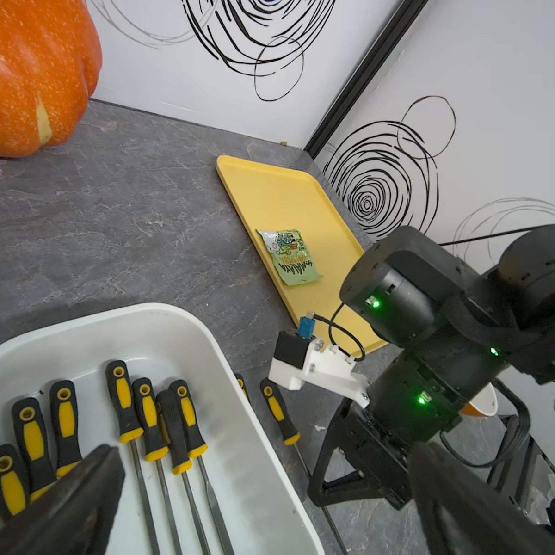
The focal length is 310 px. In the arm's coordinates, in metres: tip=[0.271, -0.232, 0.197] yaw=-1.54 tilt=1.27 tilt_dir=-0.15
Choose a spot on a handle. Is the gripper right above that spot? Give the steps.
Handle: pixel (275, 399)
Spot straight below the gripper: (122, 530)
Error right in the image ≈ 0.116 m
Error up in the image ≈ 0.105 m
Image right, in the arm's axes = (cos(yaw), sin(yaw)) = (cos(-1.54), sin(-1.54)) = (0.031, -1.000)
Image up, in the arm's axes = (-sin(yaw), cos(yaw)) = (1.000, 0.031)
Move = error right * image right + error up * image up = 0.116 * (0.031, -1.000) + 0.105 * (1.000, 0.031) = (0.109, -0.113) m
Goal = tip + move = (0.271, -0.232) + (0.109, -0.113) = (0.380, -0.345) m
Distance to move = sqrt(0.109^2 + (-0.113)^2) = 0.157 m
Lined up (within 0.02 m)? 0.157 >= 0.02, so no
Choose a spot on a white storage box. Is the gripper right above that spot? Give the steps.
White storage box: pixel (168, 348)
Spot straight below the gripper: (122, 530)
Error right in the image ≈ -0.001 m
Error up in the image ≈ 0.123 m
Image right, in the arm's axes = (cos(yaw), sin(yaw)) = (cos(-1.54), sin(-1.54)) = (0.031, -1.000)
Image up, in the arm's axes = (-sin(yaw), cos(yaw)) = (1.000, 0.031)
Move = error right * image right + error up * image up = -0.001 * (0.031, -1.000) + 0.123 * (1.000, 0.031) = (0.123, 0.005) m
Goal = tip + move = (0.271, -0.232) + (0.123, 0.005) = (0.394, -0.227) m
Distance to move = sqrt(0.123^2 + 0.005^2) = 0.123 m
Lined up (within 0.02 m)? 0.123 >= 0.02, so no
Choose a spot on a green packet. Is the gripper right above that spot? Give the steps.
Green packet: pixel (285, 243)
Spot straight below the gripper: (122, 530)
Error right in the image ≈ 0.142 m
Error up in the image ≈ 0.352 m
Image right, in the arm's axes = (cos(yaw), sin(yaw)) = (cos(-1.54), sin(-1.54)) = (0.031, -1.000)
Image up, in the arm's axes = (-sin(yaw), cos(yaw)) = (1.000, 0.031)
Move = error right * image right + error up * image up = 0.142 * (0.031, -1.000) + 0.352 * (1.000, 0.031) = (0.356, -0.131) m
Goal = tip + move = (0.271, -0.232) + (0.356, -0.131) = (0.627, -0.363) m
Distance to move = sqrt(0.356^2 + (-0.131)^2) = 0.379 m
Lined up (within 0.02 m)? 0.379 >= 0.02, so no
